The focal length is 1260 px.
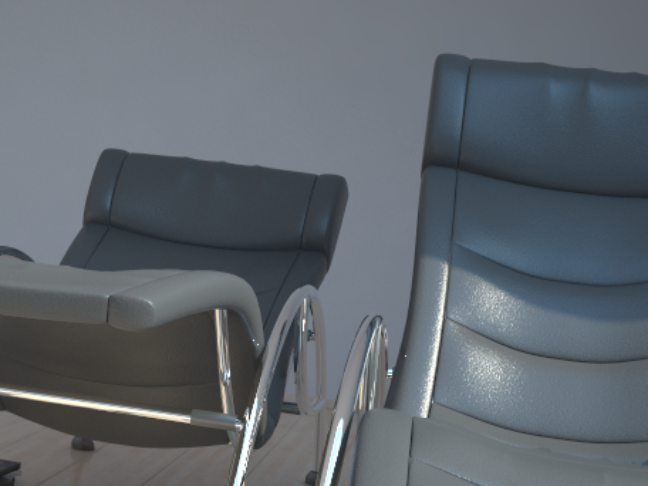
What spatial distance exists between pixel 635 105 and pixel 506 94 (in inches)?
11.5

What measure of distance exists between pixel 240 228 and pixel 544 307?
113 centimetres

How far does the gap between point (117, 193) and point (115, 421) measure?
3.33 ft

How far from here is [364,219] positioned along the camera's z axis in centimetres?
541

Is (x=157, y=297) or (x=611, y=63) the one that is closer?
(x=157, y=297)

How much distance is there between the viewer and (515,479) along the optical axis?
178 cm

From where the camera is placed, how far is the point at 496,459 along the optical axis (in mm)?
1816

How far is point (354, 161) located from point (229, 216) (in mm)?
1861

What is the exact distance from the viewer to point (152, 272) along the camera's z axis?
2.15 metres

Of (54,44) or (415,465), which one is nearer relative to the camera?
(415,465)

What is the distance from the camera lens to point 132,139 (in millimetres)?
5522

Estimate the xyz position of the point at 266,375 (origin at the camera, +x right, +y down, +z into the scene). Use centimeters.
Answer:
(-11, 26, 249)

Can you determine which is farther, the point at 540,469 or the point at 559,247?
the point at 559,247

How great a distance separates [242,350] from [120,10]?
331 centimetres

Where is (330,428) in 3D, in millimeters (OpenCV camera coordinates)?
(10, 282, 1901)

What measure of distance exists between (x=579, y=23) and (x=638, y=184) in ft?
8.27

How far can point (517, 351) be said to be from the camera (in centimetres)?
268

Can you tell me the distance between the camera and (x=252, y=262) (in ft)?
11.5

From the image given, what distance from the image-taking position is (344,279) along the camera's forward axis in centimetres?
542

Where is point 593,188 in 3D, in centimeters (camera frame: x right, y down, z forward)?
(62, -12, 294)

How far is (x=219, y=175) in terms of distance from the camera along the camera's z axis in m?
3.67

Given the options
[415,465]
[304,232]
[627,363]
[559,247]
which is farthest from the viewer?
[304,232]

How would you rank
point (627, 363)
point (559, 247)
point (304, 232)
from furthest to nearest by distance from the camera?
point (304, 232)
point (559, 247)
point (627, 363)
